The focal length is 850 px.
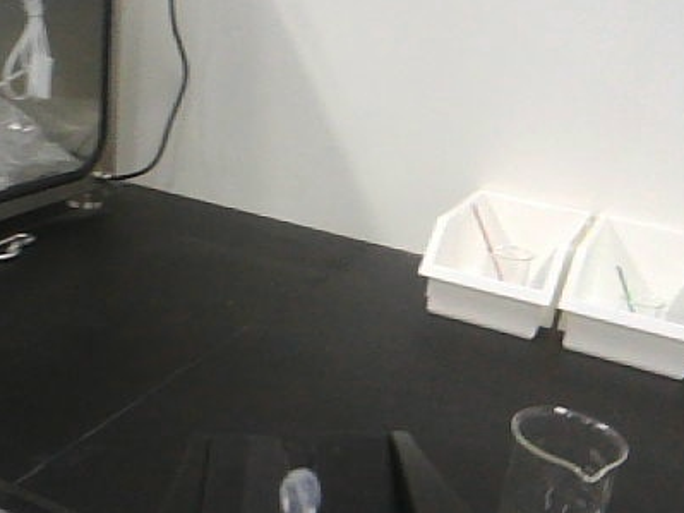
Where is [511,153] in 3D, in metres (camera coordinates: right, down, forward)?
(0.227, -0.138, 1.155)

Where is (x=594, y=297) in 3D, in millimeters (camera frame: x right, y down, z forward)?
(313, 52, 1076)

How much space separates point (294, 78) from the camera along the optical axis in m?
1.249

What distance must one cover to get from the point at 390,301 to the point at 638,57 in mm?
425

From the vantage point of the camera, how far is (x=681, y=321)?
1.037 meters

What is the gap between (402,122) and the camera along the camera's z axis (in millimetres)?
1202

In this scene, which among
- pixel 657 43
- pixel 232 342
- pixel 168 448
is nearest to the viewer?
pixel 168 448

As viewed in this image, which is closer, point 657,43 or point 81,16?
point 657,43

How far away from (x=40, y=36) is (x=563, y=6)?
0.666 m

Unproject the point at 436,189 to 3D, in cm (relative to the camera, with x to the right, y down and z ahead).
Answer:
(13.3, -9.4, 120.8)

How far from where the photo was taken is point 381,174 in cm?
123.5

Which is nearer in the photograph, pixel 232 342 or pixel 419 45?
pixel 232 342

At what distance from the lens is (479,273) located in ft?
3.533

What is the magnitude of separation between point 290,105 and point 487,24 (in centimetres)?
31.0

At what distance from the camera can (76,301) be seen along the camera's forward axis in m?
0.934

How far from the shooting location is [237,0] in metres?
1.252

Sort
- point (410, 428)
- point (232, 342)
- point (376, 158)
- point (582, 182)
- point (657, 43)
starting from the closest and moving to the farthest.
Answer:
1. point (410, 428)
2. point (232, 342)
3. point (657, 43)
4. point (582, 182)
5. point (376, 158)

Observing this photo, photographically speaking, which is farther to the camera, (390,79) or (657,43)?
(390,79)

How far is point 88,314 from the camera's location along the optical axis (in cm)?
90.4

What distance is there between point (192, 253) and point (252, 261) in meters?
0.082

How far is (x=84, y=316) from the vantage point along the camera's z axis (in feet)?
2.948

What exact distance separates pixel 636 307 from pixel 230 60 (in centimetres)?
67.7

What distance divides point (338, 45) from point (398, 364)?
53.1 cm
